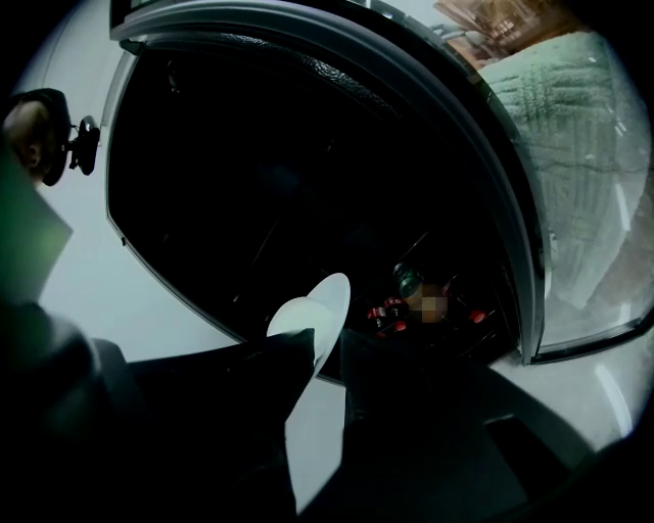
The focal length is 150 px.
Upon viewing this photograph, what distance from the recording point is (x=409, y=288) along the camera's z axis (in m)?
0.308

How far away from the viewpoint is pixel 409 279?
1.055 ft

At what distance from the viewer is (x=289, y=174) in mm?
370

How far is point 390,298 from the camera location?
0.406 meters

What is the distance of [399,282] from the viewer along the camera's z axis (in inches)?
14.16

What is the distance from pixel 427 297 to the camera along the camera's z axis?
0.282 m
